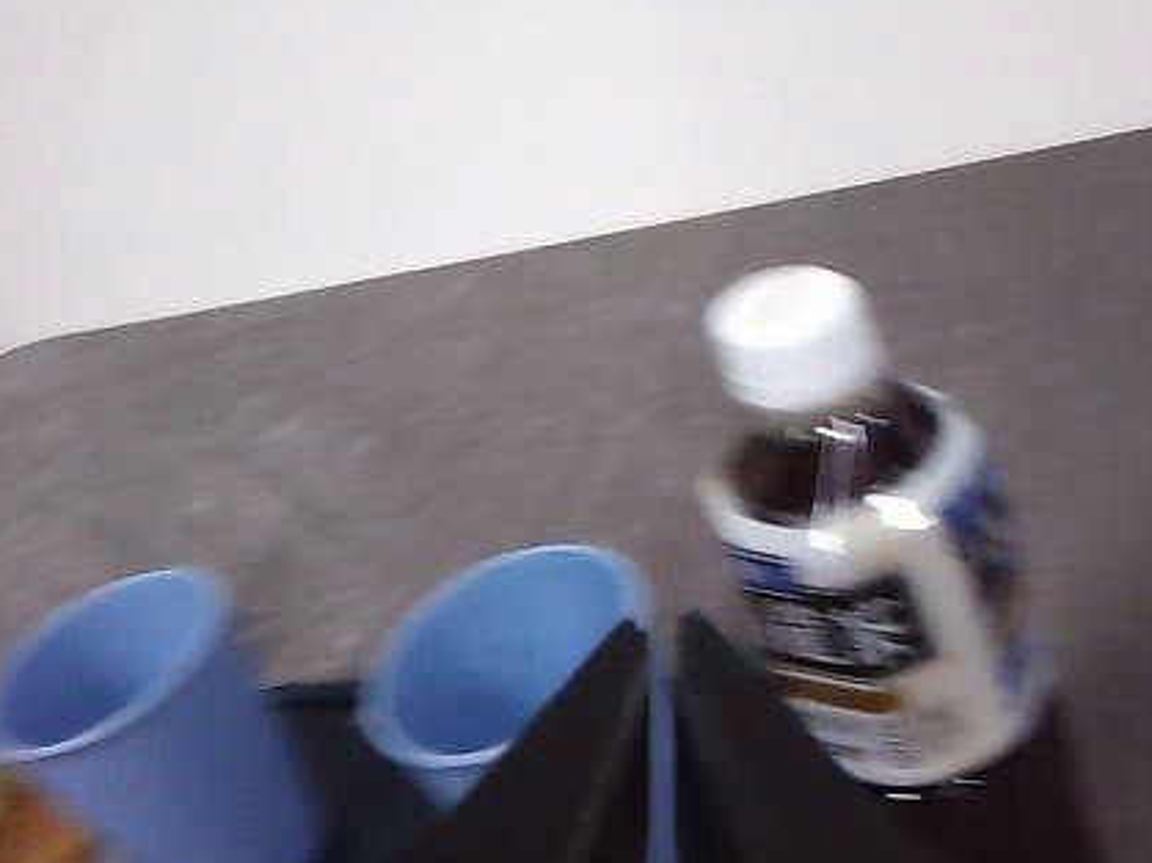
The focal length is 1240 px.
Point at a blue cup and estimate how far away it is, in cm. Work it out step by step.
Location: (202, 778)
Endpoints: (44, 621), (318, 843)
Span in pixels = √((318 - 44)² + (843 - 621)²) = 353 px
Actual span ≈ 12.4 cm
Depth = focal length · actual span / span in pixels = 1240 · 12.4 / 353 = 43.6 cm
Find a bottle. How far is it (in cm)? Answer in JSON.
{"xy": [858, 508], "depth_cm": 26.6}
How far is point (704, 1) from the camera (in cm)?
74.7
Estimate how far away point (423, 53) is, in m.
0.81
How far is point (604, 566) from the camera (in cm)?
36.4
